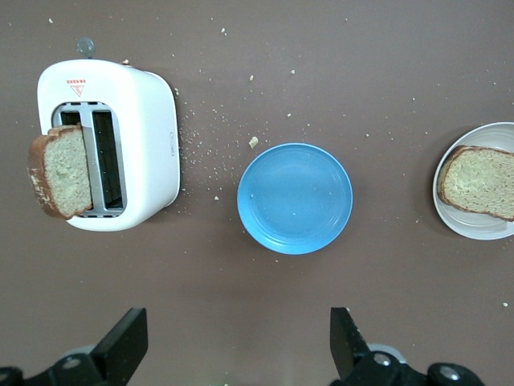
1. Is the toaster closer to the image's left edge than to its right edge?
yes
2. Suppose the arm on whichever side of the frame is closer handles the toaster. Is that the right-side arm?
no
